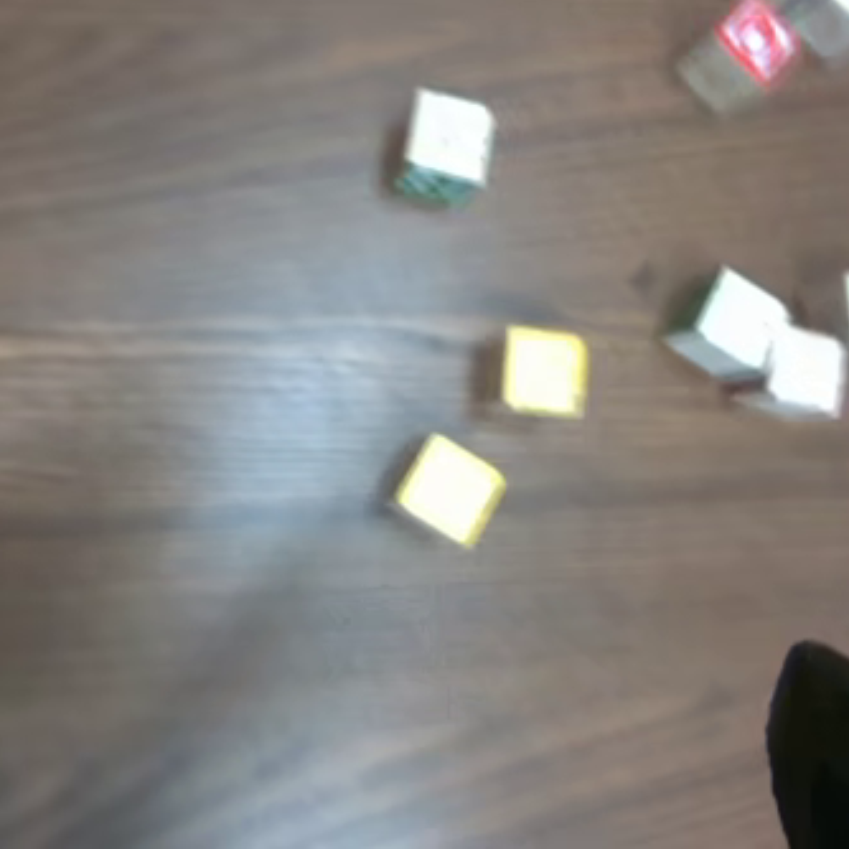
I'm wondering whether the cream cube @ (733, 316) is less wide than 2.2cm. Format: JSON

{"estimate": false}

Now find how far the cream cube @ (733, 316) is from the block @ (451, 491). (in cm) Roughly is fine. Format: JSON

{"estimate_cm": 14}

Is the block @ (451, 491)'s width under 2cm? Format: JSON

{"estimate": false}

